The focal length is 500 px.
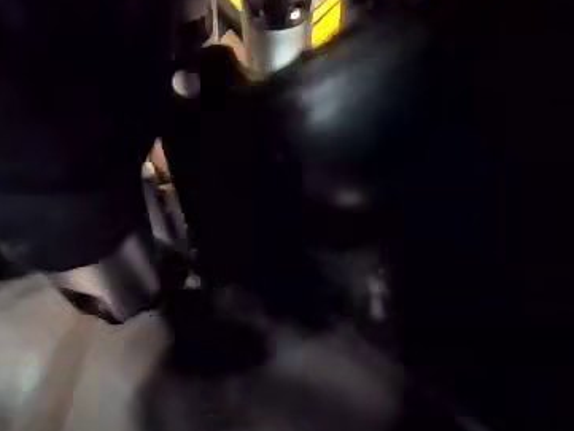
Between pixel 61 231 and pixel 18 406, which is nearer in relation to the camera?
pixel 61 231

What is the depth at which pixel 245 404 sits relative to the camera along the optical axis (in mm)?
86

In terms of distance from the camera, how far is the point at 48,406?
88 millimetres

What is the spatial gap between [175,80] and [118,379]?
0.06 meters

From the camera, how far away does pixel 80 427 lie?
84 mm

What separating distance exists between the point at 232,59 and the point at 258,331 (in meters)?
0.06

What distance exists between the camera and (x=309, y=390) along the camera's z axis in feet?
0.28

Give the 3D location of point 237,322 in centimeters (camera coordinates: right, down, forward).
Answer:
(-1.0, 2.3, 10.7)

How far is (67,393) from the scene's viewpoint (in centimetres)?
9.2

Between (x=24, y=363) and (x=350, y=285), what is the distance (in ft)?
0.24

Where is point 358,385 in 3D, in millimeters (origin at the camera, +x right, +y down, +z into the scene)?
(11, 28, 83)

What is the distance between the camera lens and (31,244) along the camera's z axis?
0.06m

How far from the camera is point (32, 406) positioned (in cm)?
8.8

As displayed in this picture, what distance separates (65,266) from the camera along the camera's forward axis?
0.07 m

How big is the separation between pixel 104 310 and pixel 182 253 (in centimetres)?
4.6

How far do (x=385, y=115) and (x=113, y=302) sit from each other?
0.173 feet

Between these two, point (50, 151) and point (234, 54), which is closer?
point (50, 151)

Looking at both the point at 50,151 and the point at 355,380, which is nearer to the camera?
the point at 50,151

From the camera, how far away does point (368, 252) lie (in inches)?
2.84

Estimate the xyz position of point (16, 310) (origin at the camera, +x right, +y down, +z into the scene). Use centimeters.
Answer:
(-6.6, 2.3, 11.2)

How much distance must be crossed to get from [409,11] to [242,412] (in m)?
0.07
